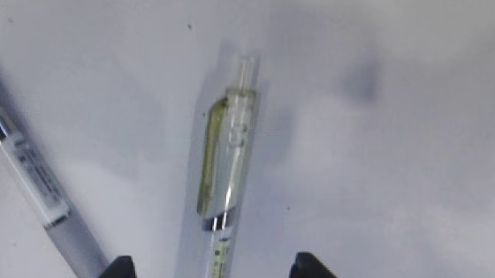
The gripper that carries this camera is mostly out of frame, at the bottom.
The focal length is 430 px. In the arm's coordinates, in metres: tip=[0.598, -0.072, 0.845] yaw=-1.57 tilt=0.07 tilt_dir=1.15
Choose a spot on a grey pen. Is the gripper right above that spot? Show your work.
Grey pen: pixel (27, 176)
Spot straight below the gripper: (214, 200)
Gap right in the picture ~ -0.070 m
Gap up in the picture ~ 0.007 m
Picture right, in the arm's axes = (cos(yaw), sin(yaw)) = (cos(-1.57), sin(-1.57)) = (0.001, -1.000)
Picture up, in the arm's axes = (-sin(yaw), cos(yaw)) = (1.000, 0.001)
Move = gap right * picture right + gap up * picture up = -0.070 * (0.001, -1.000) + 0.007 * (1.000, 0.001) = (0.007, 0.070) m
Goal = tip + move = (0.598, -0.072) + (0.007, 0.070) = (0.605, -0.002) m
Distance to move = sqrt(0.007**2 + 0.070**2) = 0.070 m
Lined up (within 0.02 m)? 0.070 >= 0.02, so no
